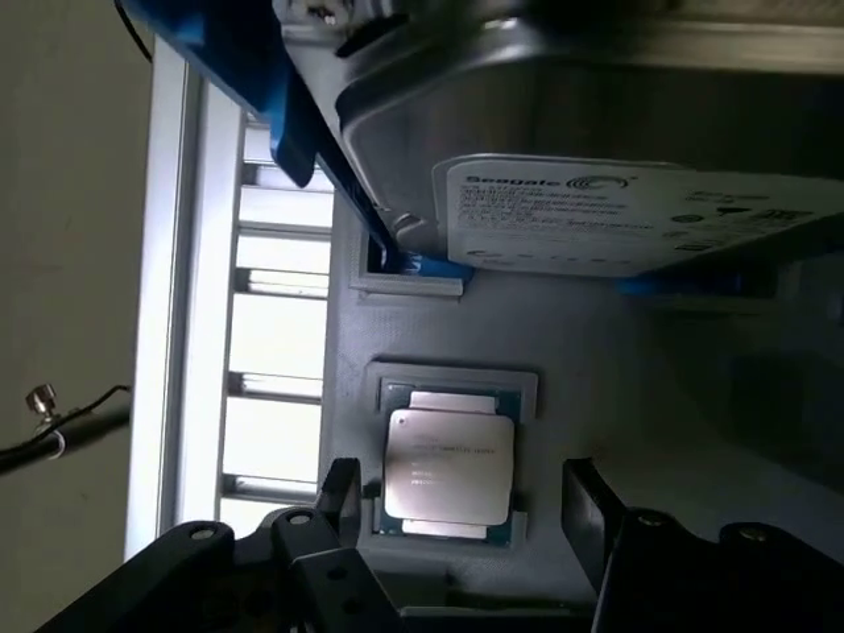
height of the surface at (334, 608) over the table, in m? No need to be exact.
0.11
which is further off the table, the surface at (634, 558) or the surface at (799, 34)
surface at (799, 34)
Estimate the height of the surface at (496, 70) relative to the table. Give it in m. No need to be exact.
0.14
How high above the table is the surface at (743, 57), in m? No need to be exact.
0.14
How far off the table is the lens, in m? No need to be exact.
0.18
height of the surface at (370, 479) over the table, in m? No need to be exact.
0.00
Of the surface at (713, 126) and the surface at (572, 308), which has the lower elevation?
surface at (572, 308)
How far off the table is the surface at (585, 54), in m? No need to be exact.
0.14
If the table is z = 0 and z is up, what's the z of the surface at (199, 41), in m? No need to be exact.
0.14
